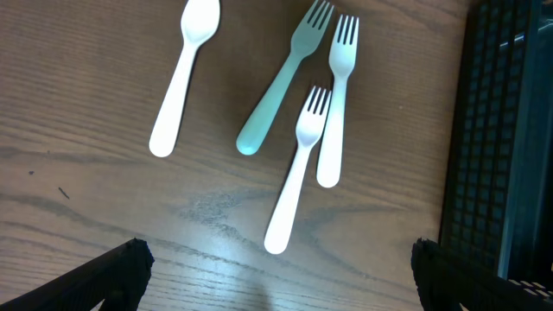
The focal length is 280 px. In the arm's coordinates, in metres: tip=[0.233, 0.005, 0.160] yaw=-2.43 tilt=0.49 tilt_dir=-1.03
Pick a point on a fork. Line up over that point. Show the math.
Fork: at (309, 126)
Going straight down, the gripper lands at: (261, 195)
Error right in the image ≈ 0.045 m
Error up in the image ≈ 0.066 m
Image right, in the arm's axes = (cos(yaw), sin(yaw)) = (cos(-2.43), sin(-2.43)) = (-0.757, -0.653)
Image up, in the arm's axes = (-sin(yaw), cos(yaw)) = (0.653, -0.757)
Move = error right × image right + error up × image up = 0.045 × (-0.757, -0.653) + 0.066 × (0.653, -0.757) = (0.009, -0.079) m
Goal = tip + move = (0.233, 0.005) + (0.009, -0.079) = (0.242, -0.074) m
Length of the move = √(0.009² + (-0.079)²) = 0.080 m
Lined up to begin with (within 0.02 m)? 0.080 ≥ 0.02, so no
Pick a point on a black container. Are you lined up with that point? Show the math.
Black container: at (496, 232)
Going straight down, the gripper lands at: (261, 195)
Error right in the image ≈ 0.173 m
Error up in the image ≈ -0.020 m
Image right, in the arm's axes = (cos(yaw), sin(yaw)) = (cos(-2.43), sin(-2.43)) = (-0.757, -0.653)
Image up, in the arm's axes = (-sin(yaw), cos(yaw)) = (0.653, -0.757)
Move = error right × image right + error up × image up = 0.173 × (-0.757, -0.653) + (-0.020) × (0.653, -0.757) = (-0.144, -0.098) m
Goal = tip + move = (0.233, 0.005) + (-0.144, -0.098) = (0.089, -0.093) m
Length of the move = √((-0.144)² + (-0.098)²) = 0.174 m
Lined up (within 0.02 m)? 0.174 ≥ 0.02, so no
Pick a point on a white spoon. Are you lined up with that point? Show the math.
White spoon: at (200, 18)
Going straight down, the gripper lands at: (261, 195)
Error right in the image ≈ -0.057 m
Error up in the image ≈ 0.164 m
Image right, in the arm's axes = (cos(yaw), sin(yaw)) = (cos(-2.43), sin(-2.43)) = (-0.757, -0.653)
Image up, in the arm's axes = (-sin(yaw), cos(yaw)) = (0.653, -0.757)
Move = error right × image right + error up × image up = -0.057 × (-0.757, -0.653) + 0.164 × (0.653, -0.757) = (0.150, -0.087) m
Goal = tip + move = (0.233, 0.005) + (0.150, -0.087) = (0.383, -0.082) m
Length of the move = √(0.150² + (-0.087)²) = 0.173 m
Lined up (within 0.02 m)? 0.173 ≥ 0.02, so no
